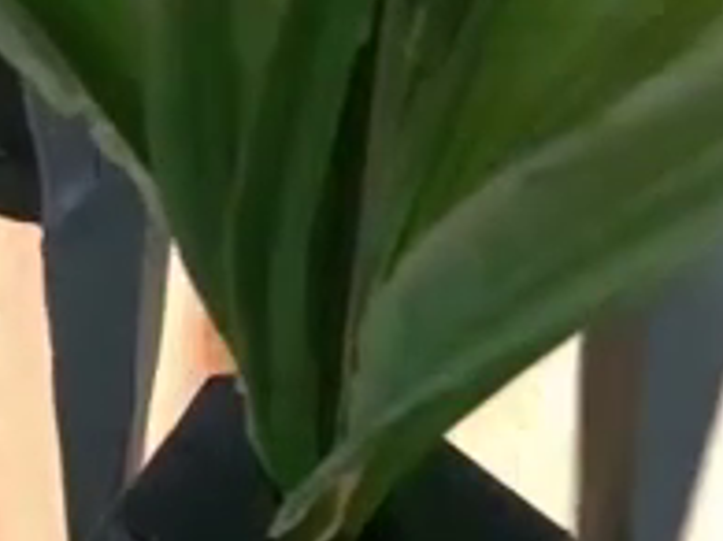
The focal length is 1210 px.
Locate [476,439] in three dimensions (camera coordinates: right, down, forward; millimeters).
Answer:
(51, 77, 569)

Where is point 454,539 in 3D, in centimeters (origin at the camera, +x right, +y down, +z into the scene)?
(0.5, 1.6, 7.5)

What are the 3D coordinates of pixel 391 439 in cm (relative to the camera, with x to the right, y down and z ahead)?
(0.2, 1.2, 8.7)

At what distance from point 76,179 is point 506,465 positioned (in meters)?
0.450

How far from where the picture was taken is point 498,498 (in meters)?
0.081

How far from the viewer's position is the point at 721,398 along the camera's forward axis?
12.9cm

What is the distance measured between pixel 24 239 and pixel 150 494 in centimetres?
57.3

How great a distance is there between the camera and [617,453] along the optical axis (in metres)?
0.129

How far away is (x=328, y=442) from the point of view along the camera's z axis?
89 mm

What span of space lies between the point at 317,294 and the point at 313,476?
0.043 ft

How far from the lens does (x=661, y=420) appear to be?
4.99 inches

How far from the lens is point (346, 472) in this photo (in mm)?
84

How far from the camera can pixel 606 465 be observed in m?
0.131

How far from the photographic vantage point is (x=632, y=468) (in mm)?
125

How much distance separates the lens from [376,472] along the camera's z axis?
84 mm
